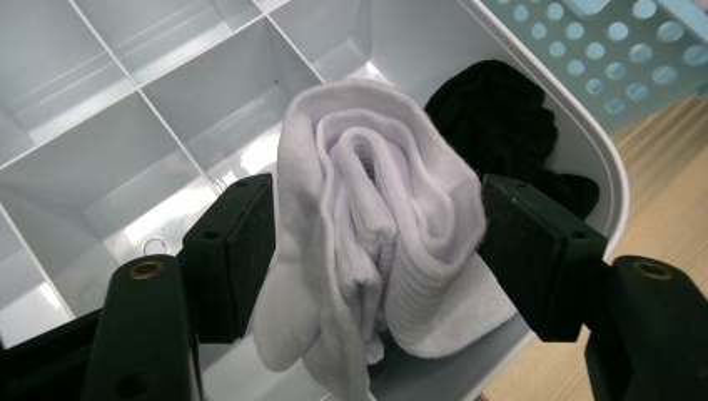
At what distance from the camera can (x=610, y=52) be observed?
18.5 centimetres

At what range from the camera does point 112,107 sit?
141mm

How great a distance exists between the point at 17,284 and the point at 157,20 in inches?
6.05

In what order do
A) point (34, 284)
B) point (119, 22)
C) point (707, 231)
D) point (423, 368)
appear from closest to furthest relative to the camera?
point (423, 368) < point (34, 284) < point (119, 22) < point (707, 231)

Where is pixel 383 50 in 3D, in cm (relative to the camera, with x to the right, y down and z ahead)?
(1.7, -8.5, 20.6)

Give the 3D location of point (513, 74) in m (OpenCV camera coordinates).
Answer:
(0.063, -0.050, 0.141)

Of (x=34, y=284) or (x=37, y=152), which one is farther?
(x=34, y=284)

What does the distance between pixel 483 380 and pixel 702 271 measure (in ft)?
0.627

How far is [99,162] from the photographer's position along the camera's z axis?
0.529 feet

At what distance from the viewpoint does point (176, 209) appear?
0.185 metres

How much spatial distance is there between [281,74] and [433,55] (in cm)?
7.8

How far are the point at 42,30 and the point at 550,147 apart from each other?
0.234m

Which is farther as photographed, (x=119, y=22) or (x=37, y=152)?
(x=119, y=22)

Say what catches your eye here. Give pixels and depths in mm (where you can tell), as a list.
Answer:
- grey divided tray (166, 107)
- black sock (501, 117): 138 mm
- rolled white sock (379, 226)

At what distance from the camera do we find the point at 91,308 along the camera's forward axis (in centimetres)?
13.2

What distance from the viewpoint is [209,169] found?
0.629ft

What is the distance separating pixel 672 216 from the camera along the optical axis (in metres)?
0.214

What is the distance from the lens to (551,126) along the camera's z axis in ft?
0.433
